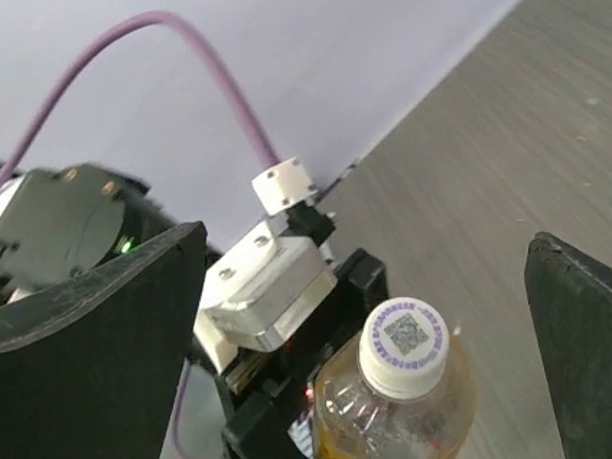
3D dist the white cap @ (404, 335) to the bottle @ (394, 397):
2.4 cm.
required jaw opening for the white cap @ (404, 335):
3.0 cm.
